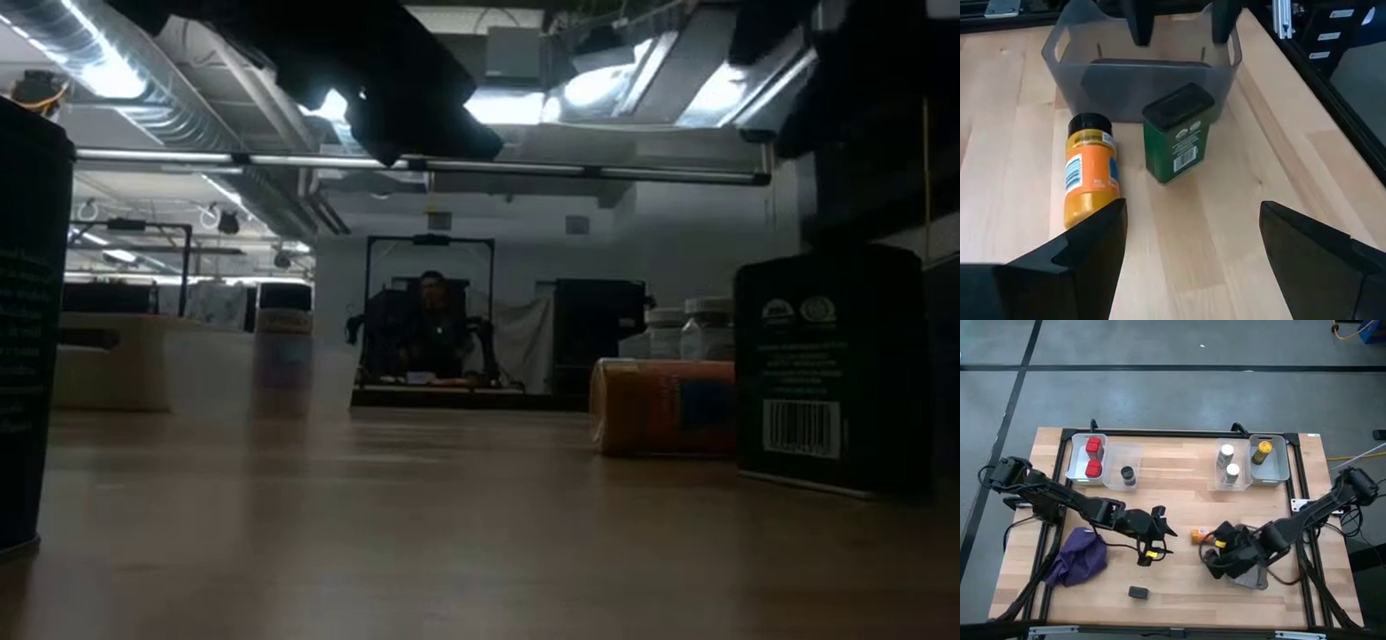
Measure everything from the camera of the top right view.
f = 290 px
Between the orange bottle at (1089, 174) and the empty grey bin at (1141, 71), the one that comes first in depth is the orange bottle.
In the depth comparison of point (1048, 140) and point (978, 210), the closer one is point (978, 210).
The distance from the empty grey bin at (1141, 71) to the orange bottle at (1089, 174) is 0.114 m.
